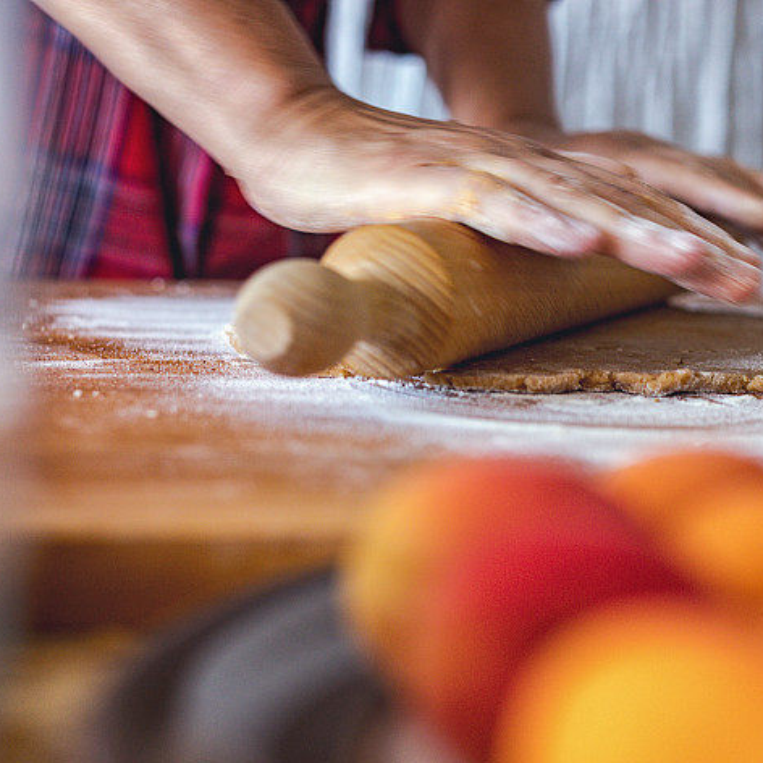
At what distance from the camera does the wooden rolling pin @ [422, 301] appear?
817 mm

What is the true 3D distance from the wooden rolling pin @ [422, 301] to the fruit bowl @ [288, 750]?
416 mm

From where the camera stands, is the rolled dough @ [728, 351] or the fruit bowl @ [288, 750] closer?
the fruit bowl

